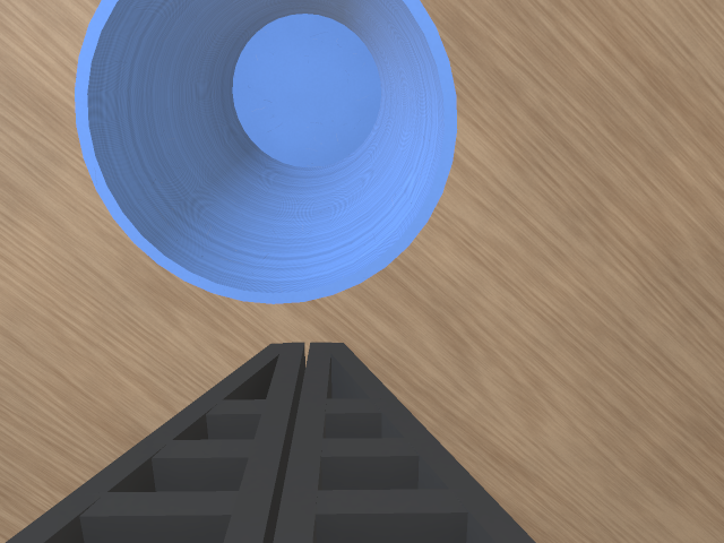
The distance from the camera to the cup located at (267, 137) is 255 millimeters.
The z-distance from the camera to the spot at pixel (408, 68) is 183 millimeters.
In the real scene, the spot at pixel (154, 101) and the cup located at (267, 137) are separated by 73 millimeters, point to point.
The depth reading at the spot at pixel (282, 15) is 237 millimeters.
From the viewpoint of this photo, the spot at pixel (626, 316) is 283 millimeters away.
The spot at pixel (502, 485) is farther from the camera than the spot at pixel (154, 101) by 127 millimeters.
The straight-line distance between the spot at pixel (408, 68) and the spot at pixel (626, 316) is 161 millimeters.
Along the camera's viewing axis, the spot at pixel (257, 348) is 291 millimeters out.
